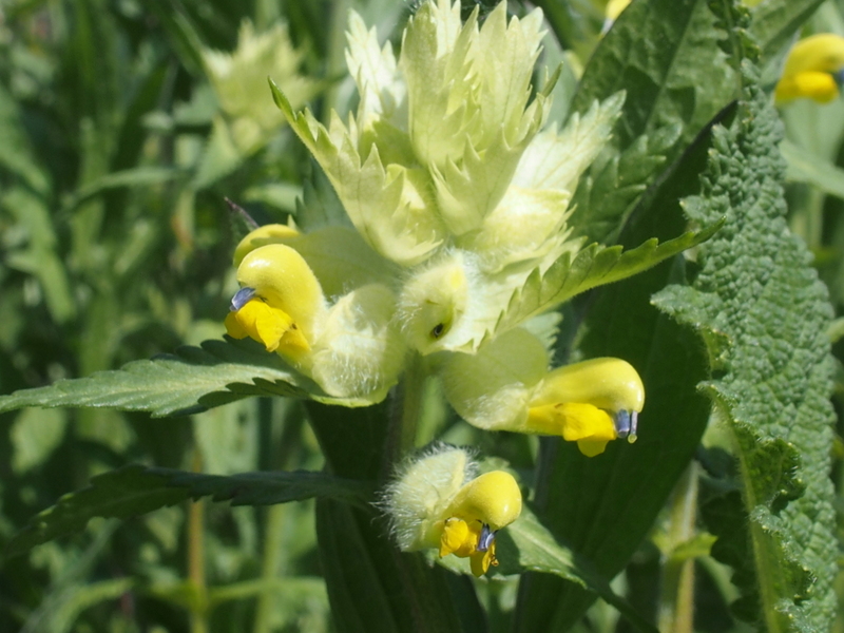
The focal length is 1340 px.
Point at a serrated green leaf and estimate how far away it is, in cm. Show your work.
Position in the image: (173, 491)
Edge pixels: (8, 541), (369, 484)
Size in the image = sqrt((369 - 8)^2 + (541 - 484)^2) = 365 px
Actual size ≈ 4.2 cm
Depth = focal length * actual size / size in the image = 1340 * 4.2 / 365 = 15.4 cm
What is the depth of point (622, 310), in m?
0.16
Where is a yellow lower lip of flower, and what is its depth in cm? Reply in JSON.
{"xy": [267, 327], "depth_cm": 13.8}
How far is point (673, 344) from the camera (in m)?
0.16
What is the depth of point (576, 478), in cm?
16.8
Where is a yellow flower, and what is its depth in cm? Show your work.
Position in the image: (543, 394)
Edge pixels: (442, 375), (640, 410)
Size in the image = sqrt((640 - 442)^2 + (410 - 375)^2) = 201 px
Actual size ≈ 2.2 cm
Depth = focal length * actual size / size in the image = 1340 * 2.2 / 201 = 14.7 cm
